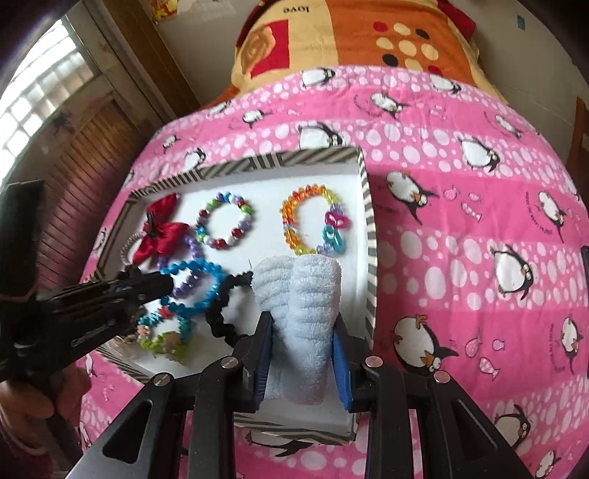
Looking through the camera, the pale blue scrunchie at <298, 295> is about 11 cm away.
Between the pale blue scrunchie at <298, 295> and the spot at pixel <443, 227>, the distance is 15 cm.
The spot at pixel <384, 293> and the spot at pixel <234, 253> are 14 cm apart.
